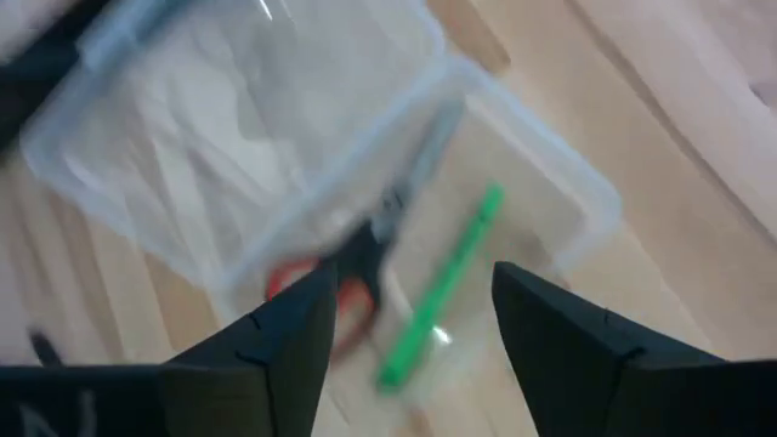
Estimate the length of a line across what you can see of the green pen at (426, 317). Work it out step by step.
Real size ≈ 14.2 cm
Opposite edges: (383, 390), (503, 191)
Size in pixels = sqrt((503 - 383)^2 + (390 - 191)^2) = 232 px
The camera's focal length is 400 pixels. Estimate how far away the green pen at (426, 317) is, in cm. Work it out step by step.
Depth = focal length * real size / size in pixels = 400 * 14.2 / 232 = 24.5 cm
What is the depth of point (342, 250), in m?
0.258
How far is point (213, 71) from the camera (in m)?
0.320
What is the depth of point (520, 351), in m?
0.090
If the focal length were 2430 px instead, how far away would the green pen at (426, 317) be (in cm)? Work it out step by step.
Depth = focal length * real size / size in pixels = 2430 * 14.2 / 232 = 148.7 cm
